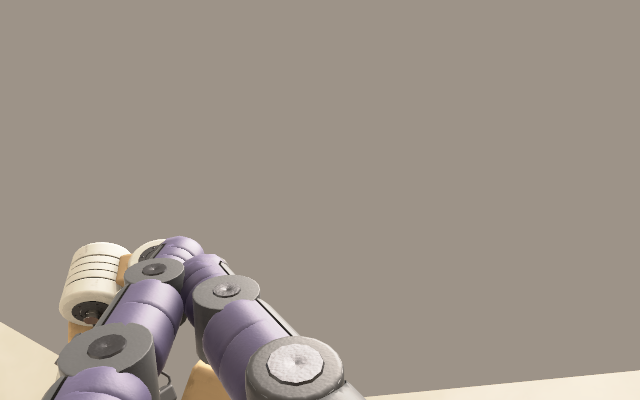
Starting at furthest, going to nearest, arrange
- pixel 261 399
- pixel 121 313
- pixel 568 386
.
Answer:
pixel 568 386
pixel 121 313
pixel 261 399

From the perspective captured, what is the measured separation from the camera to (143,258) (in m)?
0.465

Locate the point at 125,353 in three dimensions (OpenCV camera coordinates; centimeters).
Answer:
(-3.9, 3.1, 8.2)

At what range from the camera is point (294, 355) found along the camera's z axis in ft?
0.265

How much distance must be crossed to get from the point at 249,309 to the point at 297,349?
0.064ft

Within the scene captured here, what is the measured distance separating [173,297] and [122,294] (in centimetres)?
1.2

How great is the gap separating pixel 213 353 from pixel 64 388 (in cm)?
2.9

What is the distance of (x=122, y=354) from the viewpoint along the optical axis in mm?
82

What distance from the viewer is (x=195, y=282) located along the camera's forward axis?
11.3cm

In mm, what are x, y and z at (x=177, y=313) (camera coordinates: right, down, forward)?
(-37, 30, 107)

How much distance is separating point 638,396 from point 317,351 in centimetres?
160.7

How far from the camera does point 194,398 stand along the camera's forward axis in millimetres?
469

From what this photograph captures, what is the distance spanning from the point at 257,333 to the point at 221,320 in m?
0.012

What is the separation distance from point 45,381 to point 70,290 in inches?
100.90

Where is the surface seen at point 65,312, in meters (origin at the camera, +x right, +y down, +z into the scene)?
(-0.277, 0.122, 0.442)

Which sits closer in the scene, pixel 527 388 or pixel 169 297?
pixel 169 297

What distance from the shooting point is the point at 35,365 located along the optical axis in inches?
93.68

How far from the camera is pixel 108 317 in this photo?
3.72 inches

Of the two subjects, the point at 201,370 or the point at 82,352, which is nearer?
the point at 82,352

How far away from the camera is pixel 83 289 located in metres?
0.432

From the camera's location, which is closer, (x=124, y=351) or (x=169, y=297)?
(x=124, y=351)

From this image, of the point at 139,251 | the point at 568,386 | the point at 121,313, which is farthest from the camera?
the point at 568,386

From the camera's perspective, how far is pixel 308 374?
0.076 metres
